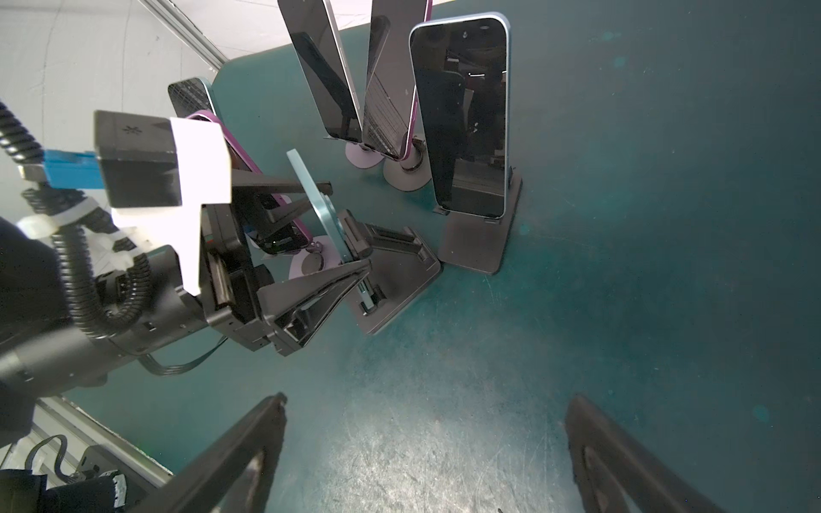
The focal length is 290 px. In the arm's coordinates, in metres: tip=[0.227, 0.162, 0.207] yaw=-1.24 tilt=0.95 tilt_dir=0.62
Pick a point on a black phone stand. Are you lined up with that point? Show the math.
Black phone stand: pixel (474, 237)
Where the gripper would land if lowered vertically: (501, 394)
Error right in the picture ≈ -0.012 m
Error up in the picture ≈ 0.145 m
Picture right, in the arm's axes = (cos(yaw), sin(yaw)) = (cos(-1.24), sin(-1.24)) = (0.325, -0.946)
Picture up, in the arm's axes = (-sin(yaw), cos(yaw)) = (0.946, 0.325)
Move = error right × picture right + error up × picture up = -0.012 × (0.325, -0.946) + 0.145 × (0.946, 0.325) = (0.133, 0.058) m
Target = tip + move = (0.227, 0.162) + (0.133, 0.058) = (0.360, 0.220) m
Distance to move = √(0.133² + 0.058²) = 0.145 m
Lined up (within 0.02 m)? 0.145 ≥ 0.02, so no
